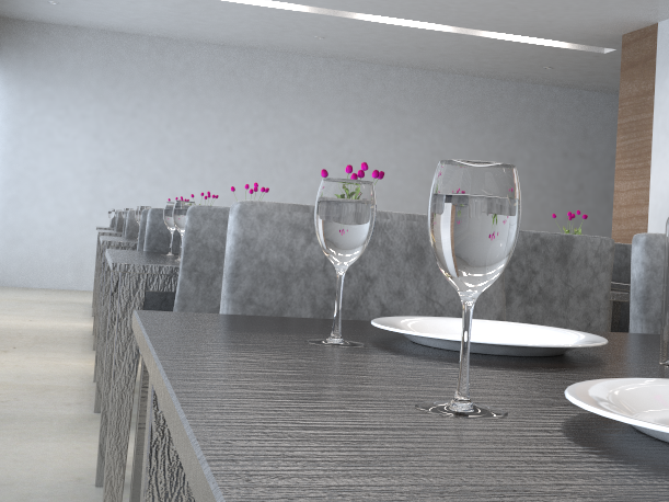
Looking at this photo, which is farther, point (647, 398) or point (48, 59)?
point (48, 59)

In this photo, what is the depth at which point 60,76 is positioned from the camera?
9.25m

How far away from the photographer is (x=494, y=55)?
899 centimetres

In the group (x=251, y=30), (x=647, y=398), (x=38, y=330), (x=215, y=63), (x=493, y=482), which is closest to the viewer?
(x=493, y=482)

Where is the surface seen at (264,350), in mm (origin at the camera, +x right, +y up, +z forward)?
(-53, -75, 758)

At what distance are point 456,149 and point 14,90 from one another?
175 inches

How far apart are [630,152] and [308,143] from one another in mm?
3529

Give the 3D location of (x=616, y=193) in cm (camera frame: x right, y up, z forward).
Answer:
(227, 46, 767)

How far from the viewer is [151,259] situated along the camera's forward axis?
7.45 feet

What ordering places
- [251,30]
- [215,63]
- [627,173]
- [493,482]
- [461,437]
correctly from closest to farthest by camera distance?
[493,482] < [461,437] < [627,173] < [251,30] < [215,63]

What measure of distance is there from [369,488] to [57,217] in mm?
9321

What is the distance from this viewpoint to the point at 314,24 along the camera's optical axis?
8.28 meters

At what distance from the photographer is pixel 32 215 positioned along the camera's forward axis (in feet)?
30.4

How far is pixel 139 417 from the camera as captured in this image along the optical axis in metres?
2.51

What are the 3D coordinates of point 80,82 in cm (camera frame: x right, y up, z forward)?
(-243, 161, 930)

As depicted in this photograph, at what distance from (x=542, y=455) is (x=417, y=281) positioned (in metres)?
0.80

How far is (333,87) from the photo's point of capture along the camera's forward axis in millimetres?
9896

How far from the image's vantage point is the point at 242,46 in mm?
9609

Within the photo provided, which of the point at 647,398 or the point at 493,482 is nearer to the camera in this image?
the point at 493,482

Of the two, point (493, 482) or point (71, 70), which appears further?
point (71, 70)

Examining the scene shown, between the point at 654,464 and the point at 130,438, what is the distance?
3027 millimetres

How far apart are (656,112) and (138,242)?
4908 millimetres

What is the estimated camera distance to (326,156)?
32.5 ft
